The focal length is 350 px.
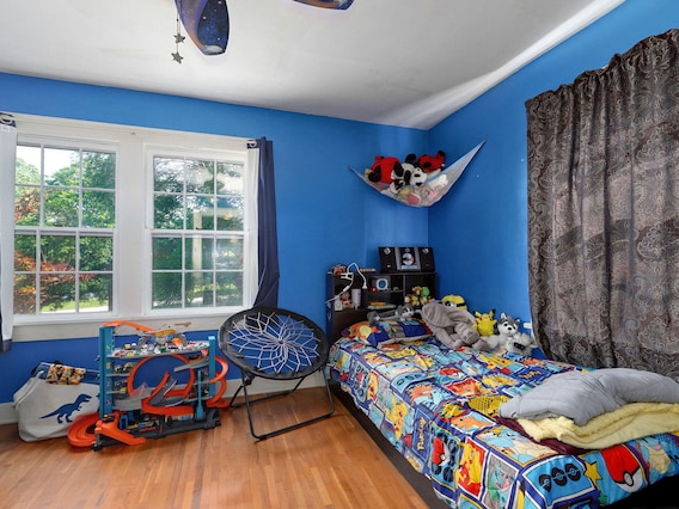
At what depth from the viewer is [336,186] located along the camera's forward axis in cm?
350

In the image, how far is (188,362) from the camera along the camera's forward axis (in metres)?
2.68

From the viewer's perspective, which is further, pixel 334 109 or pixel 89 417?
pixel 334 109

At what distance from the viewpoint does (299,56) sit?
2.42 meters

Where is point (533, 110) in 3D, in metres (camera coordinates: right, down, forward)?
(1.35, -1.00, 2.40)

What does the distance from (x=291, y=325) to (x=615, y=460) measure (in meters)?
2.44

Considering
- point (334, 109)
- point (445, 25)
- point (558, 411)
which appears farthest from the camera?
point (334, 109)

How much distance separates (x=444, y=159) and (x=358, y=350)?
205 cm

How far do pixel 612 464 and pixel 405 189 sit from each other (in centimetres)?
257

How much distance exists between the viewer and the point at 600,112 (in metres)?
1.97

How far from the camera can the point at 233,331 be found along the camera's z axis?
2.90m

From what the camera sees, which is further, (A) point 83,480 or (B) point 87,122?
(B) point 87,122

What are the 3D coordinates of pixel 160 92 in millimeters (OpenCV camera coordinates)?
(-1527, -1384, 2970)

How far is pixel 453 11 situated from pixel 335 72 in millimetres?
949

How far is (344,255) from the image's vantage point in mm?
3517

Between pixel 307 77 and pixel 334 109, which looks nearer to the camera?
pixel 307 77

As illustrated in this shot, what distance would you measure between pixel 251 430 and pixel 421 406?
1274 mm

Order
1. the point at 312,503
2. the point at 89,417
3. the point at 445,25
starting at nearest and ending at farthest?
the point at 312,503, the point at 445,25, the point at 89,417

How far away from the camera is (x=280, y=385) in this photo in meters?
3.27

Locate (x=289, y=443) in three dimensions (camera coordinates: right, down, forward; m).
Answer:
(-0.33, 1.27, 2.32)

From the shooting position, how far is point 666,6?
1.74 meters

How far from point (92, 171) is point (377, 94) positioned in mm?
2486

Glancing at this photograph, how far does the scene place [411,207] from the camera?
378cm
